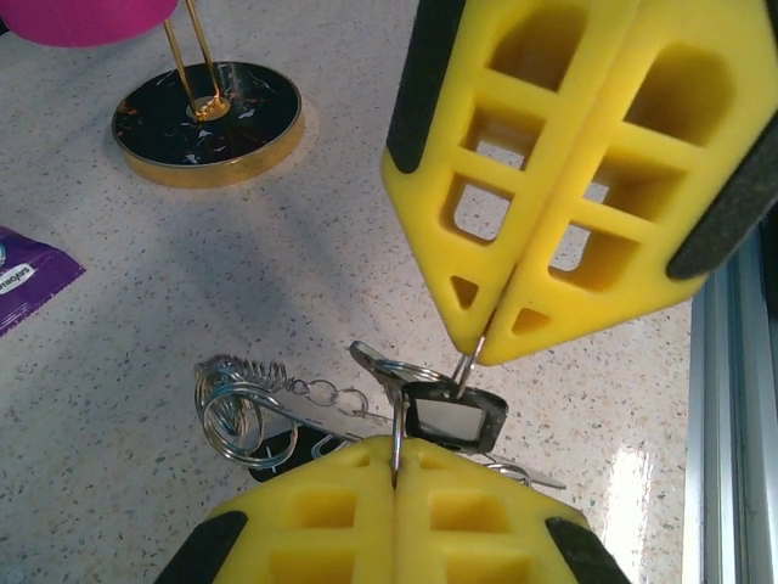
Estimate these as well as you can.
Going by the photo, to move the purple snack packet located at (37, 270) to where the key located at (468, 422) is, would you go right or left?

Right

Picture-wise, is the purple snack packet located at (37, 270) up or down from the key located at (468, 422)?

Up

What is the depth of the key located at (468, 422) relative to the purple snack packet located at (37, 270), as seen from the camera: farther or closer?

Closer

